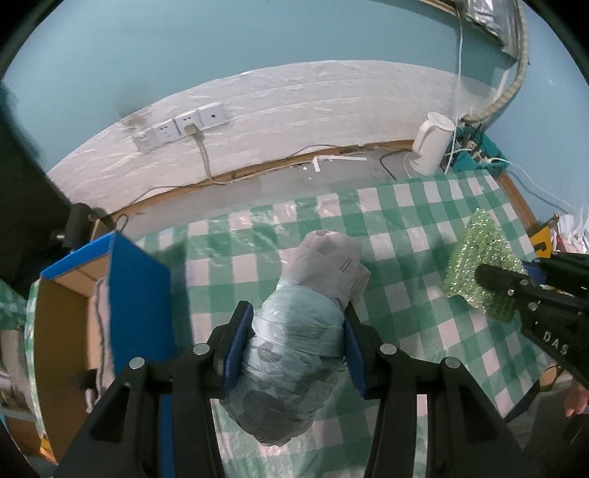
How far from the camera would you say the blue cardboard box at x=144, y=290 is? approx. 20.2 centimeters
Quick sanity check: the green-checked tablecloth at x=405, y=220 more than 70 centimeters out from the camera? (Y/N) N
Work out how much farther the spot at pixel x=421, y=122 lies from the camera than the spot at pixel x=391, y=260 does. approx. 49.5 centimeters
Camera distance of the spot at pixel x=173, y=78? approx. 44.7 centimeters
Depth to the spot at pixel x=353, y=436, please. approx. 17.4 centimeters
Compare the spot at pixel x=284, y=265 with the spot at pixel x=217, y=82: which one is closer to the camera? the spot at pixel x=284, y=265
